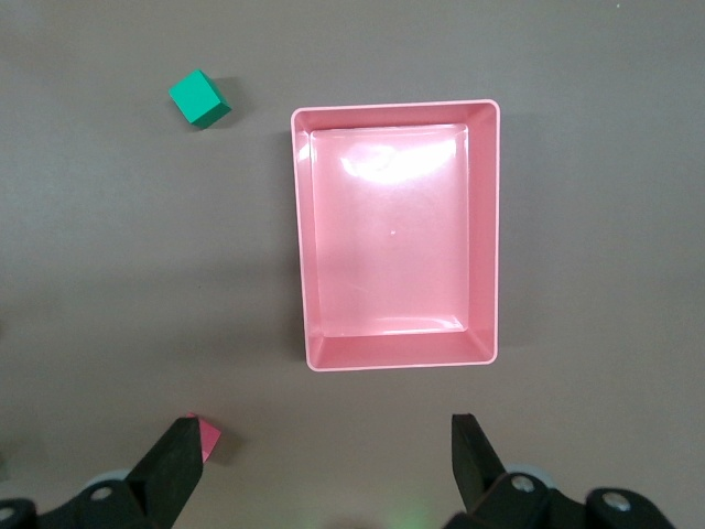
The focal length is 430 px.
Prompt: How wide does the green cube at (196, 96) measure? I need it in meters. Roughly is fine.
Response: 0.05 meters, roughly.

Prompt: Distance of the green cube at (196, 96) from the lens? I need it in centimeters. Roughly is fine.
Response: I'd say 53 centimeters.

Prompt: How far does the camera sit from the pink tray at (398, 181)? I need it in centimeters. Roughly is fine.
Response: 60 centimeters from the camera.

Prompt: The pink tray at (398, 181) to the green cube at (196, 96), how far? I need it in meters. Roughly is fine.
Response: 0.29 meters or so.

